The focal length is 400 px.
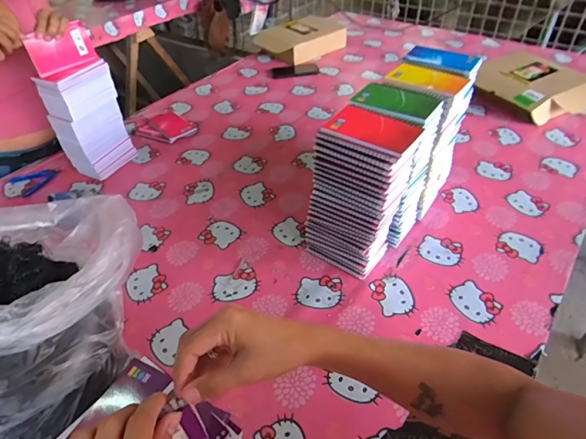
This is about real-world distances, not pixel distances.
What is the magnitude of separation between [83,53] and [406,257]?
2.822 ft

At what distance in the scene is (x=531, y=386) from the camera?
0.382 meters

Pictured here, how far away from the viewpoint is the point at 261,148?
1.134 meters

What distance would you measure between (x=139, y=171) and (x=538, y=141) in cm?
110.7

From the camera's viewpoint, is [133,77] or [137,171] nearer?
[137,171]

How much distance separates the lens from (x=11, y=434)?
0.490 m

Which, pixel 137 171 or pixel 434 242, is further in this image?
pixel 137 171

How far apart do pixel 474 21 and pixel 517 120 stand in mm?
854

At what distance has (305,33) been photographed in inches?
61.71

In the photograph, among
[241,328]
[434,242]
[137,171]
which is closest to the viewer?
[241,328]

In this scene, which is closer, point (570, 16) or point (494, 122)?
point (494, 122)

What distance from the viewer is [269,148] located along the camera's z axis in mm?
1129

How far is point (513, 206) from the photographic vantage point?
36.84 inches

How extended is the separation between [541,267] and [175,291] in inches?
28.06

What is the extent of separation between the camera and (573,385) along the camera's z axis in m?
1.623

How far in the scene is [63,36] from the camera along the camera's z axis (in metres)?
0.883

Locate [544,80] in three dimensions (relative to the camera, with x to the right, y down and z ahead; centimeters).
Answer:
(79.3, -43.9, 125.2)

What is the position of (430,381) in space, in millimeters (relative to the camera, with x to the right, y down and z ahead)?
(133, 157, 382)

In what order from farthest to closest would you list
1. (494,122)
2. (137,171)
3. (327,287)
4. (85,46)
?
(494,122)
(137,171)
(85,46)
(327,287)

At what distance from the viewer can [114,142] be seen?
104.7 centimetres

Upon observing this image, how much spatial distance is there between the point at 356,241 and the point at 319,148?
18.6cm

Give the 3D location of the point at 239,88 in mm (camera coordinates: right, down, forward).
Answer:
(-188, -461, 1410)

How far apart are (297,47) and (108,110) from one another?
0.801 meters
